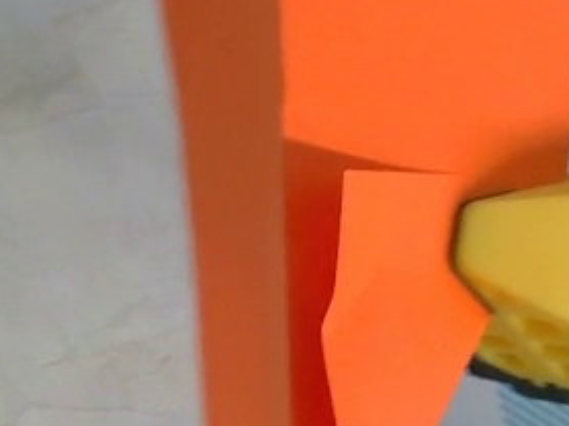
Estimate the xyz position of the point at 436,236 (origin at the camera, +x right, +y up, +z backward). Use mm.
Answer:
(32, -5, -170)

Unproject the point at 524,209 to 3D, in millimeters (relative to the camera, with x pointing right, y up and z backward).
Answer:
(52, 0, -174)

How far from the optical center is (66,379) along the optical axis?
32.7 cm

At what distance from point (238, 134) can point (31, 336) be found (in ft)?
0.639

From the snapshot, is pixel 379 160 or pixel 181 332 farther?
pixel 181 332

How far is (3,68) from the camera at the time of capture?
350 millimetres

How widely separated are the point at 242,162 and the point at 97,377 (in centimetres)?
21.8

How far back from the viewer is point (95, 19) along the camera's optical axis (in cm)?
42.7

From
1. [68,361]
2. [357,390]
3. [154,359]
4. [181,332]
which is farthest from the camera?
[181,332]

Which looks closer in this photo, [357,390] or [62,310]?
[357,390]

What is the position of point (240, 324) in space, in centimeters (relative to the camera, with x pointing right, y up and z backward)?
(-0.9, -2.3, -16.1)

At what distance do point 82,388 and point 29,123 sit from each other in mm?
116

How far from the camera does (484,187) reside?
18.1 centimetres

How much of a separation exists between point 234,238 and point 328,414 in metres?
0.039

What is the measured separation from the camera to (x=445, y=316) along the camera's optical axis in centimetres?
17.3

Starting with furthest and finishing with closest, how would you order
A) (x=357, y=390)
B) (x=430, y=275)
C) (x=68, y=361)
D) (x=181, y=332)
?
(x=181, y=332) > (x=68, y=361) > (x=430, y=275) > (x=357, y=390)

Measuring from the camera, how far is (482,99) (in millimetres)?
179

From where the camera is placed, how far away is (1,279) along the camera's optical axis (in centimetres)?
31.2

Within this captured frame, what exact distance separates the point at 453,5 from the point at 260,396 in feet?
0.297

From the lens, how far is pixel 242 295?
0.159 m

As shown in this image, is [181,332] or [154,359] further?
[181,332]

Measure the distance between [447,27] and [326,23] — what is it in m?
0.033

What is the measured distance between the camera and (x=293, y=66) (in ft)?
0.485
